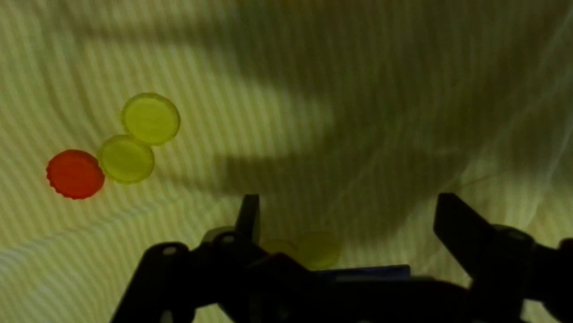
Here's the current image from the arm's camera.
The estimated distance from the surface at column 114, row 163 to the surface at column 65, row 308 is 13.4 centimetres.
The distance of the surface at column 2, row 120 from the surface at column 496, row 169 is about 30.5 centimetres.
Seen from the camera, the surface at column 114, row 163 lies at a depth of 21.1 centimetres.
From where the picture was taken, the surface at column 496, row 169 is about 20.6 centimetres away.
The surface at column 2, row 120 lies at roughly 20.0 centimetres from the camera.
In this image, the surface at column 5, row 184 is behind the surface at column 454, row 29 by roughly 3.0 centimetres.
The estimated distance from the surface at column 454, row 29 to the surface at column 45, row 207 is 27.8 centimetres.
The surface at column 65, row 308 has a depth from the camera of 25.3 centimetres.
